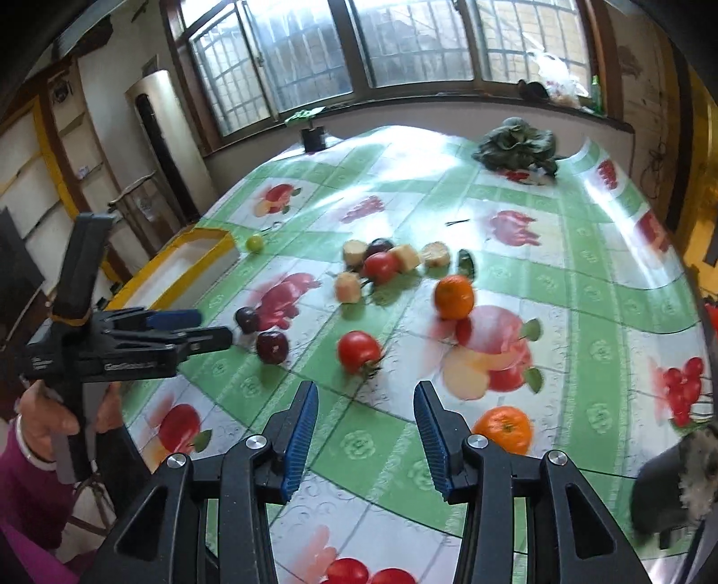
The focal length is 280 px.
**Question:** How wide is the cherry tomato seen at (357, 349), for grasping purposes? Tell me briefly.
**Answer:** About 31 mm across.

**Question:** Tell me the distance from the viewpoint to the cherry tomato seen at (357, 349). Tell me briefly.
**Answer:** 188 mm.

**Question:** How much distance separates the camera from the grape seen at (273, 345)? Tell me briefly.
**Answer:** 215 mm from the camera.

